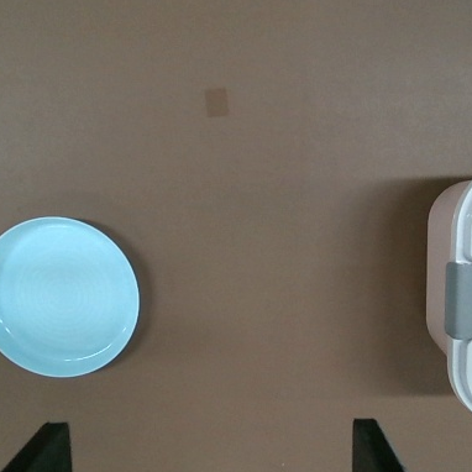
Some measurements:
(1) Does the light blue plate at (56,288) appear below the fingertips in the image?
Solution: No.
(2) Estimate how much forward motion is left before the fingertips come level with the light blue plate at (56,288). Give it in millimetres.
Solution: Only counting the approach direction, the light blue plate at (56,288) is forward of the fingertip plane by 388 millimetres.
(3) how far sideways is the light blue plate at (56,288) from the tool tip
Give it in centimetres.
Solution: The side offset from the fingertips to the light blue plate at (56,288) works out to 20.8 centimetres left.
